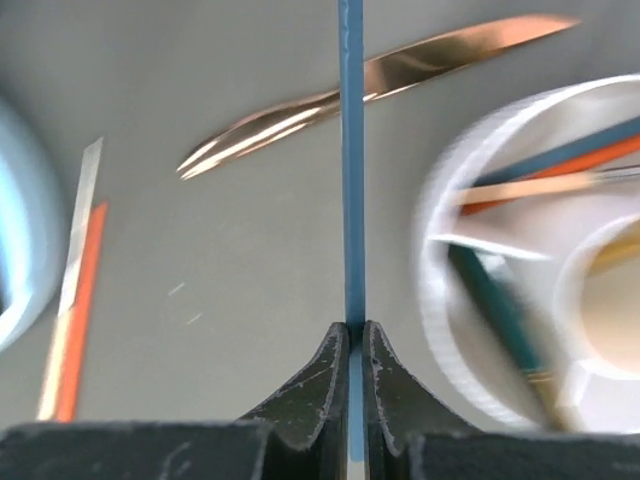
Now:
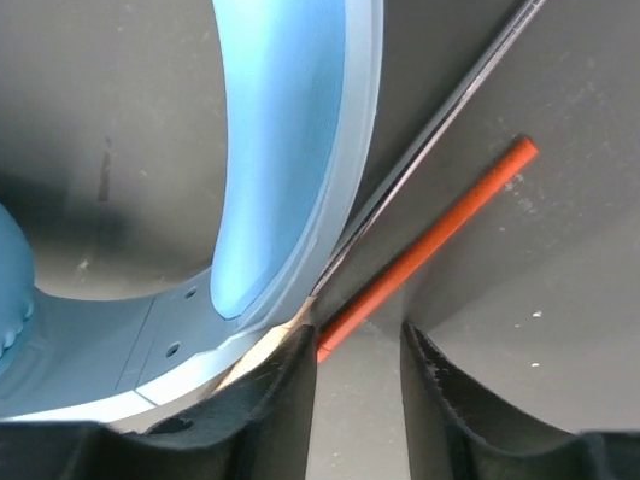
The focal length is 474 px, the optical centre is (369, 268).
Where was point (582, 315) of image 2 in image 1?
[201, 279]
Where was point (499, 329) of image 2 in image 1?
[170, 300]
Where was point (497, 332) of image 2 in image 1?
[170, 302]
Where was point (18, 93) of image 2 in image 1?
out of view
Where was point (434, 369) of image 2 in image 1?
on the gripper
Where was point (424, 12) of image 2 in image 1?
[67, 176]
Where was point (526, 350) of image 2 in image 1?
[189, 308]
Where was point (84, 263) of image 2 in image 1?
out of view
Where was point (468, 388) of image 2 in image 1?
on the gripper
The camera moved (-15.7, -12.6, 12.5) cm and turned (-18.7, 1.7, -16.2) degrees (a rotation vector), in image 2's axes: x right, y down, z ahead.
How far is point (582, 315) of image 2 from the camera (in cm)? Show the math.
In image 1: (201, 279)
Lens distortion: small
With the camera's turn undone = (201, 279) rotated by (18.7, -1.7, 16.2) degrees = (200, 66)
Disparity in x = 200 - 582 = -382 px
Pixels from centre = 200 - 369 = -169 px
Depth = (focal length × move right - pixels from centre × move ahead) / disparity = (474 × (-15.7) - (-169) × 12.5) / (-382) = (-7441.8 - (-2112.5)) / (-382) = -5329.3 / (-382) = 14.0 cm
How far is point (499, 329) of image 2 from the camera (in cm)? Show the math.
In image 1: (170, 300)
Lens distortion: small
With the camera's turn undone = (170, 300) rotated by (18.7, -1.7, 16.2) degrees = (164, 80)
Disparity in x = 164 - 499 = -335 px
Pixels from centre = 164 - 369 = -205 px
Depth = (focal length × move right - pixels from centre × move ahead) / disparity = (474 × (-15.7) - (-205) × 12.5) / (-335) = (-7441.8 - (-2562.5)) / (-335) = -4879.3 / (-335) = 14.6 cm
